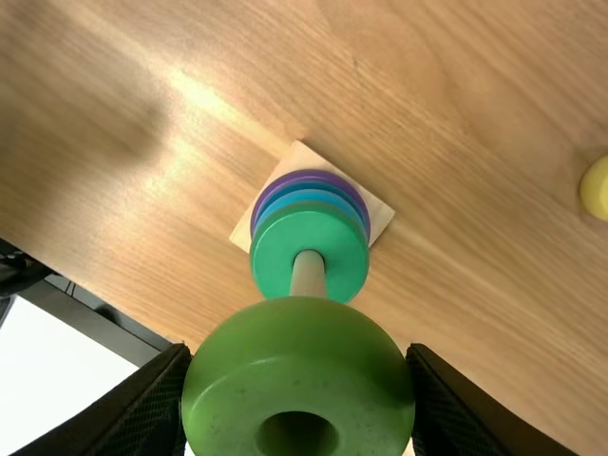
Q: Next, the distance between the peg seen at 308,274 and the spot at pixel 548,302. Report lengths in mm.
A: Straight line: 229 millimetres.
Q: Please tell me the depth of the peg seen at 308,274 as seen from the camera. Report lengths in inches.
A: I'd estimate 6.4 inches.
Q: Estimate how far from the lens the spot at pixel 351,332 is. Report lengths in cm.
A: About 7.5 centimetres.
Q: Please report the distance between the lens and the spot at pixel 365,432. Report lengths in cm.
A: I'd say 7.4 centimetres.
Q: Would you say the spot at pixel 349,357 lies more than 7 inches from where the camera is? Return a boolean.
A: false
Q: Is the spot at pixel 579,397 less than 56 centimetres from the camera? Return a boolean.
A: true
